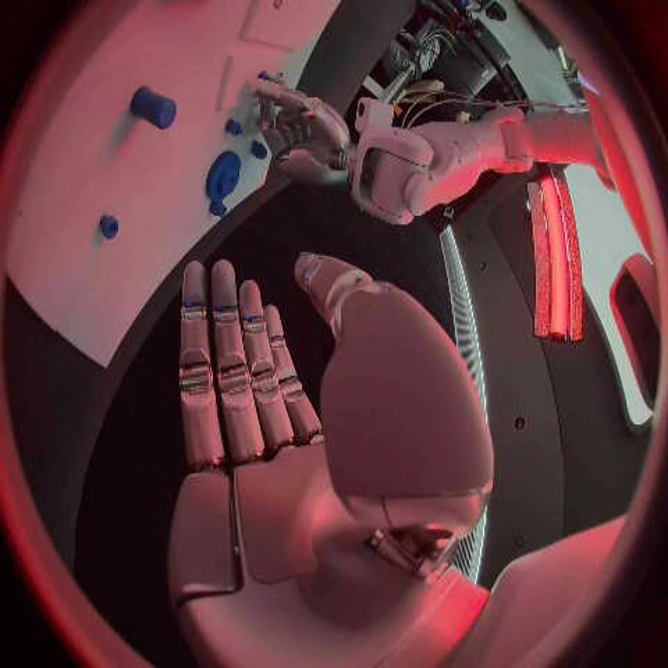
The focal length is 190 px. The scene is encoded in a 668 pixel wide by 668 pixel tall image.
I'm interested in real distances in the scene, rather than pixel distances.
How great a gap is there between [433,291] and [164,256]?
1.992m

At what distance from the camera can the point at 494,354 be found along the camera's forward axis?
118.9 centimetres

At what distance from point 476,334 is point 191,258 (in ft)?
6.528

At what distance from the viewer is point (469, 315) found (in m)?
1.570

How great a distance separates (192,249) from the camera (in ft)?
0.801

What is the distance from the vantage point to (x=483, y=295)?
1499 millimetres

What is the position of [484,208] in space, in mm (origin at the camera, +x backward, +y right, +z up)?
(-1840, 2185, 1405)

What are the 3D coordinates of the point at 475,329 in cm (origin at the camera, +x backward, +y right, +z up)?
(-145.7, 139.4, 3.3)

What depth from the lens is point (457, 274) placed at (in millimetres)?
1946

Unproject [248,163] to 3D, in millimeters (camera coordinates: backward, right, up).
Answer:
(-248, -135, 229)

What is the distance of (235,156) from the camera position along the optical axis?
193 millimetres

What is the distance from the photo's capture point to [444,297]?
71.87 inches

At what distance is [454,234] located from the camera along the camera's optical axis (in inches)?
90.06

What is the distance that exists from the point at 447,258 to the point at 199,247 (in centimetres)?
281.6

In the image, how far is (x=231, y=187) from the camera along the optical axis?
215mm
